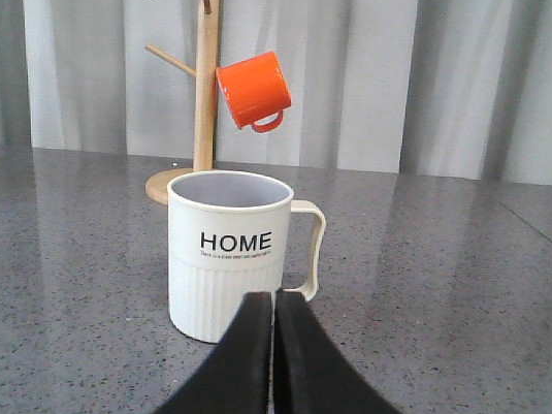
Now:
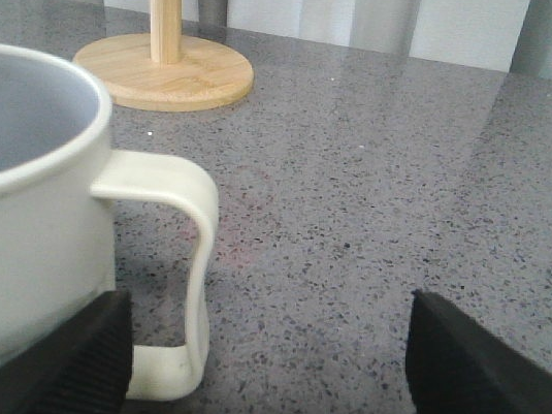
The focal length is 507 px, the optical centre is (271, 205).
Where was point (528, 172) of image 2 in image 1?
[422, 221]
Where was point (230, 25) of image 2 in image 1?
[219, 159]
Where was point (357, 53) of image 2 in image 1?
[304, 169]
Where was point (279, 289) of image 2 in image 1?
[322, 274]
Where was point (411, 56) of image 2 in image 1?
[338, 168]
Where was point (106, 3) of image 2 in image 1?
[130, 153]
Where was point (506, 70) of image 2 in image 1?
[396, 172]
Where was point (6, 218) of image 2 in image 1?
[283, 211]
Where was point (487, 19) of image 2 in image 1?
[380, 143]
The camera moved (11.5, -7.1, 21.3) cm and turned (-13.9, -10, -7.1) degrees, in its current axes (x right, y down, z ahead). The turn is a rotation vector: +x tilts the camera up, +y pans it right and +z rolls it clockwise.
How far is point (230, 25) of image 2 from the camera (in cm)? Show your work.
Same point in image 1: (219, 159)
Lens distortion: small
With the camera's turn undone = (219, 159) rotated by (13.9, 10, 7.1) degrees = (322, 29)
Parallax in x = 322 - 230 = 92 px
Pixels from centre = 322 - 271 = 51 px
Depth = (focal length * move right - pixels from centre * move ahead) / parallax = (507 * 11.5 - 51 * 21.3) / 92 = (5830.5 - 1086.3) / 92 = 4744.2 / 92 = 51.6 cm
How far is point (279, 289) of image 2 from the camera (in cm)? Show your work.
Same point in image 1: (322, 274)
Lens distortion: small
With the camera's turn undone = (322, 274) rotated by (13.9, 10, 7.1) degrees = (412, 162)
Parallax in x = 412 - 279 = 133 px
Pixels from centre = 412 - 271 = 141 px
Depth = (focal length * move right - pixels from centre * move ahead) / parallax = (507 * 11.5 - 141 * 21.3) / 133 = (5830.5 - 3003.3) / 133 = 2827.2 / 133 = 21.3 cm
